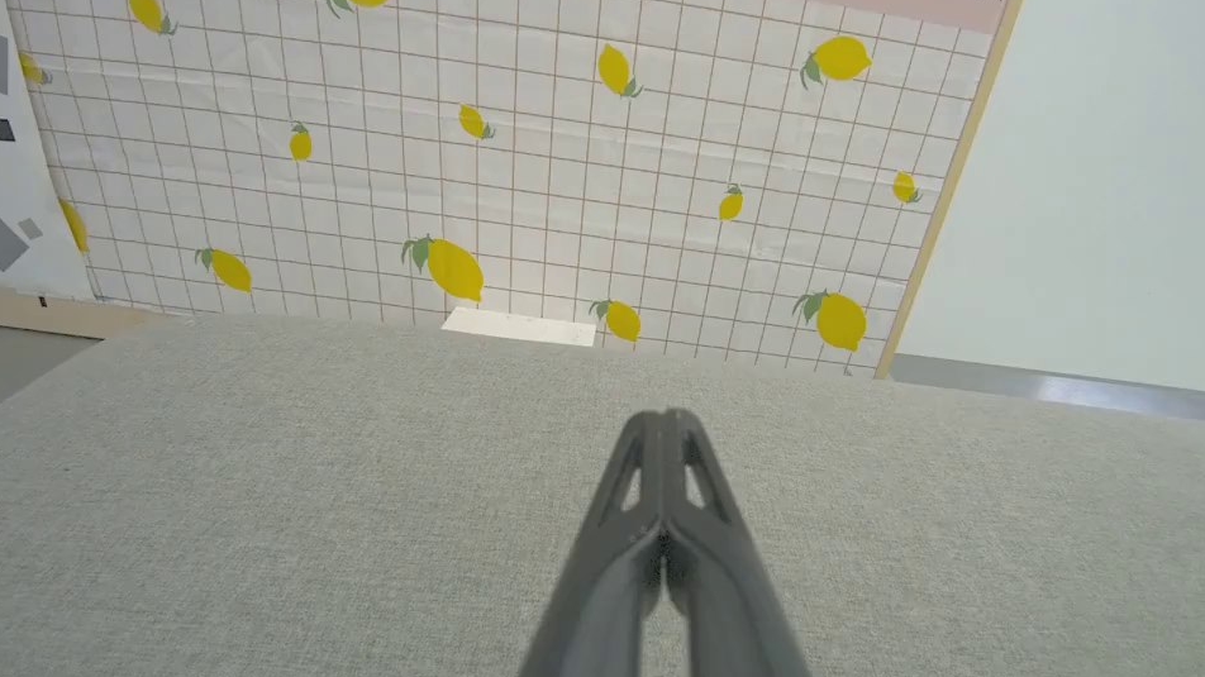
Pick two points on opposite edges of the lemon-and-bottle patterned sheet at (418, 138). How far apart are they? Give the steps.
Physical size ~ 124.6 cm
Opposite edges: (36, 103), (941, 188)
Size in pixels = sqrt((941 - 36)**2 + (188 - 103)**2) = 909 px
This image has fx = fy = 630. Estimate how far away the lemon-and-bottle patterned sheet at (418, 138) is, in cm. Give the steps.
Distance from the camera = focal length * physical size / size in pixels = 630 * 124.6 / 909 = 86.4 cm
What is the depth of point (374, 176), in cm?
86.3
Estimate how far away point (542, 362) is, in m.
0.412
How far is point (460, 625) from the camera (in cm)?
22.9
